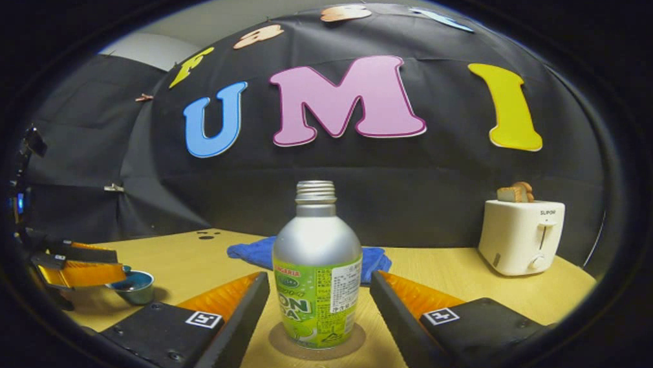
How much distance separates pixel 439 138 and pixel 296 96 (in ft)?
1.334

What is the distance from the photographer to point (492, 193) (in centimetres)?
42.2

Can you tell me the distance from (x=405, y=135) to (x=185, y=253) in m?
0.664

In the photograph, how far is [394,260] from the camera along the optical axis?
423mm

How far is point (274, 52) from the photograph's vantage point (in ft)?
1.843

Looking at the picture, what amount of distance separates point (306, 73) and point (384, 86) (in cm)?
22.9

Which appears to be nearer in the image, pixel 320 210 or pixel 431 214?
pixel 320 210

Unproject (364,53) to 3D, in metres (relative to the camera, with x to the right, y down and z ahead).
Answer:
(0.117, -0.435, 0.483)

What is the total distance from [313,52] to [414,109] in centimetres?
36.7

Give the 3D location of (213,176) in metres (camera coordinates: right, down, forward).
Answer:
(-0.391, -0.036, 0.642)

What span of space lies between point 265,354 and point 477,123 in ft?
2.199

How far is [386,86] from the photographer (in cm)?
47.4

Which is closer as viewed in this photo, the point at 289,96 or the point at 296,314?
the point at 296,314

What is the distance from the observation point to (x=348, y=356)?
0.135 m

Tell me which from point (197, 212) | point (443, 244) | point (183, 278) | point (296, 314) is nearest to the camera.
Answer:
point (296, 314)

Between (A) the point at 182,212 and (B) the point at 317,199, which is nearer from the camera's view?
(B) the point at 317,199

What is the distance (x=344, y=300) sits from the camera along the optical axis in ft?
0.461

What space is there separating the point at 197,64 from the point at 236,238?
873 millimetres

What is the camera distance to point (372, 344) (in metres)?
0.151

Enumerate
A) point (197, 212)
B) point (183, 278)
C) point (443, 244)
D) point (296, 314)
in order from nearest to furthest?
point (296, 314) → point (183, 278) → point (443, 244) → point (197, 212)

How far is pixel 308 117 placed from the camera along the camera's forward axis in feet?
1.761

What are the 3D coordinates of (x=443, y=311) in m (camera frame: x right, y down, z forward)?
(0.062, 0.071, 0.073)

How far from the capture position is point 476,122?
0.423 m
